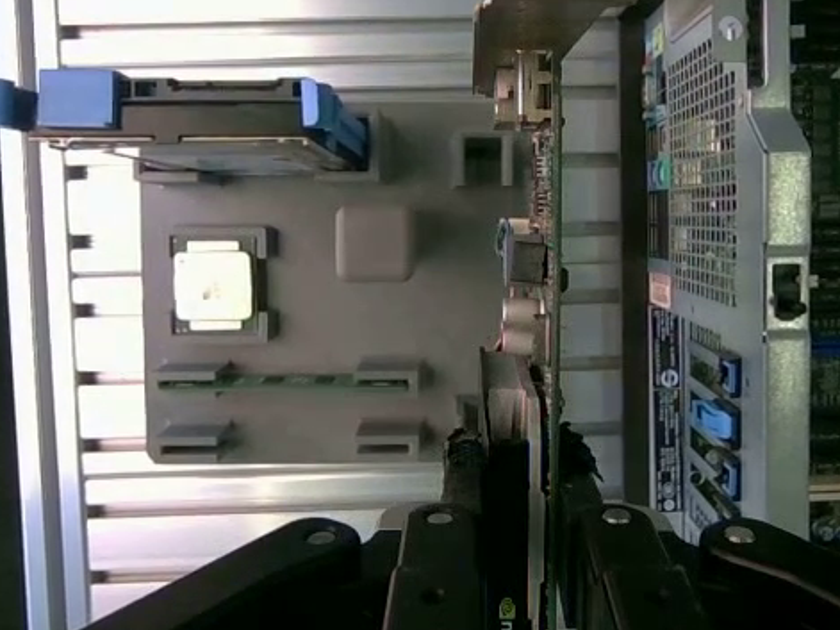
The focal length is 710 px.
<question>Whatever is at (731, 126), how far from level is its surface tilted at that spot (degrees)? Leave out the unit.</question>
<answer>89</answer>
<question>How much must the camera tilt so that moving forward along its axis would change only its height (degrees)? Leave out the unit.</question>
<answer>9</answer>
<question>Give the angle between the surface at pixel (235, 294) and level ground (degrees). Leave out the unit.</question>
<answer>2</answer>
